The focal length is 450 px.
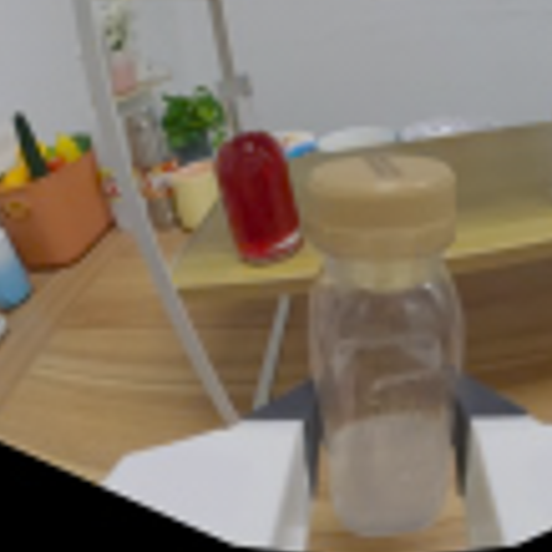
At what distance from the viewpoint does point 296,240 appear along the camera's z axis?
246mm

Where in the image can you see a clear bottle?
(382,357)

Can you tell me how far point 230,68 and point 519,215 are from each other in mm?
271

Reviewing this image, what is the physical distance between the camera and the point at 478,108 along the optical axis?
1811 mm

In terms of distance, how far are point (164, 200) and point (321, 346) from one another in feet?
2.100

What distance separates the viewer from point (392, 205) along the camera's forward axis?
8.3 cm

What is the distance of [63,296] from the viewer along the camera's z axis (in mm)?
611

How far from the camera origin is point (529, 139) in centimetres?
30.5

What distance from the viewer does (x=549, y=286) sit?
1.254 ft

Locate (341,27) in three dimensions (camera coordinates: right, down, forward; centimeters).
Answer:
(26.2, -109.4, 173.0)

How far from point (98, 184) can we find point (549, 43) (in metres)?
1.987

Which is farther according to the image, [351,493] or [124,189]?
[124,189]

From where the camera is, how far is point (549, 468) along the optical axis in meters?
0.068

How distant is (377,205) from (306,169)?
287 mm

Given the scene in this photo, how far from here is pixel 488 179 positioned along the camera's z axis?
263 mm

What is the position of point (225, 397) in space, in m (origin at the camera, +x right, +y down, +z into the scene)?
(-0.037, 0.084, 0.293)

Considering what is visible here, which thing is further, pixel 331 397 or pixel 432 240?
pixel 331 397

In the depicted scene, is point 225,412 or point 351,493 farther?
point 225,412
